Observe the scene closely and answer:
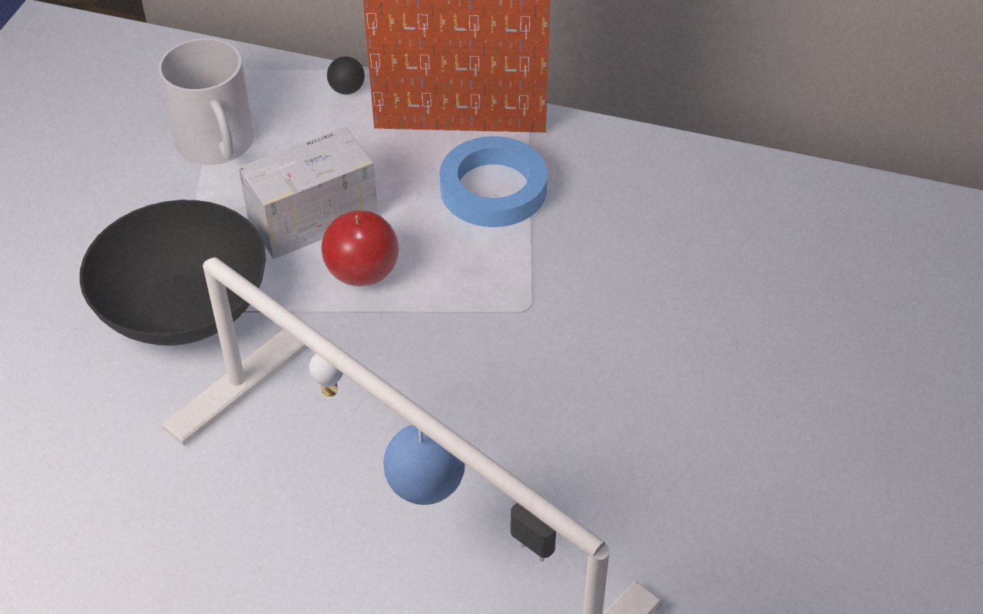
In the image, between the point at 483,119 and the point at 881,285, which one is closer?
the point at 881,285

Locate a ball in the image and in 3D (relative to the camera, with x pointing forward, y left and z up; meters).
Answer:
(421, 468), at (1.141, 0.056, -0.128)

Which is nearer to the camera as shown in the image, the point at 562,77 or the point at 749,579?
the point at 749,579

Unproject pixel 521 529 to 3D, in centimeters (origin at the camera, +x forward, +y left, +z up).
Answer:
(108.1, -2.2, -16.7)

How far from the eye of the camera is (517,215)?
4.896 ft

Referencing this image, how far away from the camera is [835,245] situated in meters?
1.481

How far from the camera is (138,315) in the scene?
4.631 ft

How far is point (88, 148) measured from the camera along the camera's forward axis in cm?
158.1

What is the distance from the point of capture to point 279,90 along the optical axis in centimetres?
164.1

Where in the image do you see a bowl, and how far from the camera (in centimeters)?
(167, 269), 145.1 centimeters

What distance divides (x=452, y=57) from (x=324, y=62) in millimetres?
222

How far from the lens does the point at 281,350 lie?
1376mm

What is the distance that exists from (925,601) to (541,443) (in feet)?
1.176

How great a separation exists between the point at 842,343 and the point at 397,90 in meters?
0.541

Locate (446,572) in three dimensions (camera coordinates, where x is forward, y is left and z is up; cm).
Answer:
(123.0, 3.8, -22.7)

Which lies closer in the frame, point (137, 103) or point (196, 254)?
point (196, 254)

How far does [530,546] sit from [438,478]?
0.333ft

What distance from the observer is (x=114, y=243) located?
142.6cm

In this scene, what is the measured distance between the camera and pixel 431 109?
1573 millimetres
